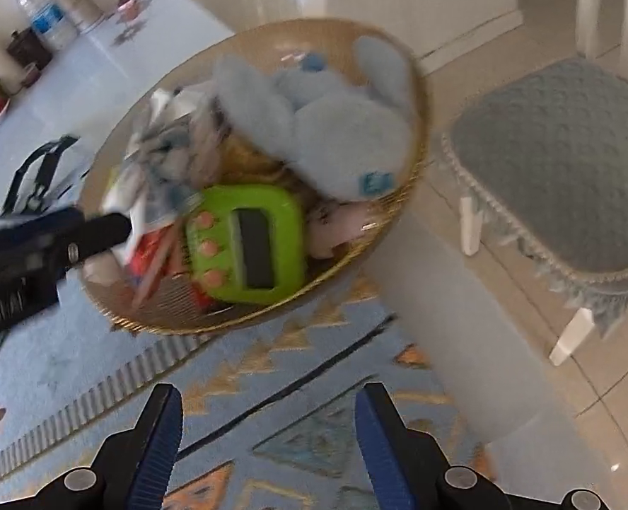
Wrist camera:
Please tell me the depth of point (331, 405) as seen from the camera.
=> Approximately 24.1 cm
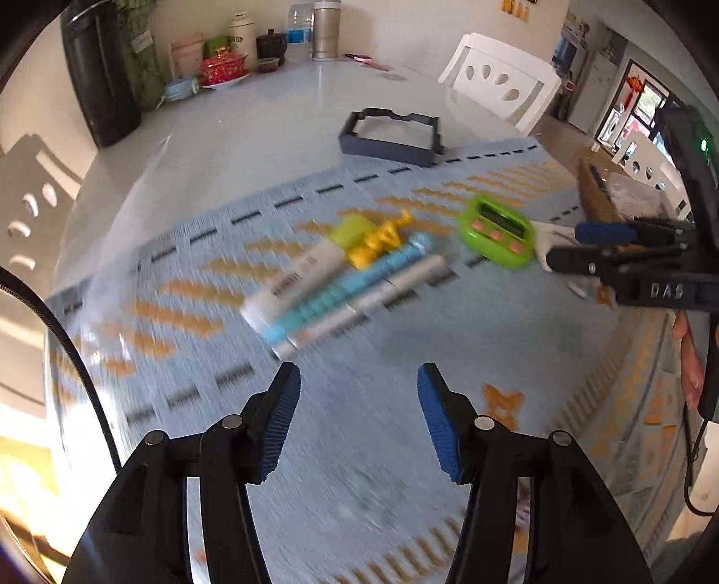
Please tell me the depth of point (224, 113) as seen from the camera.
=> Approximately 33.5 cm
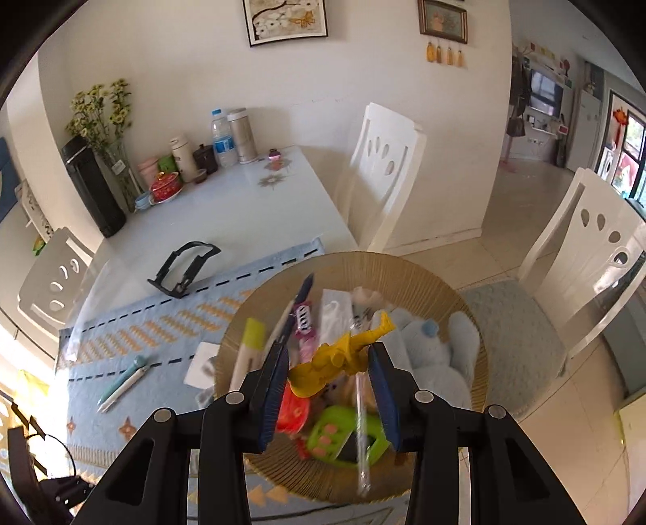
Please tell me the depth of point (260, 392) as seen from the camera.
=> Approximately 7.9 cm
